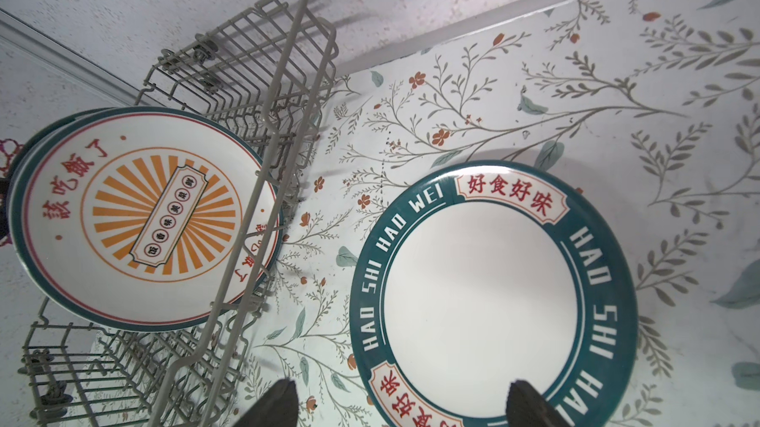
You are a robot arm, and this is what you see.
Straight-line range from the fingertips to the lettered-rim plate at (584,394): 11 centimeters.
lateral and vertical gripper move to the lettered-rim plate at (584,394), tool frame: 9 centimeters right, then 4 centimeters down.
